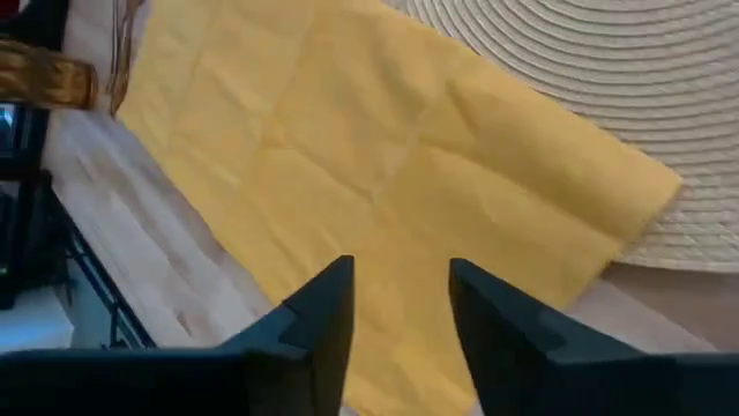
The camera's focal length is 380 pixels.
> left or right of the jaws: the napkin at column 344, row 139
left
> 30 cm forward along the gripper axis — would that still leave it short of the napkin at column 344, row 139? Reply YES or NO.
NO
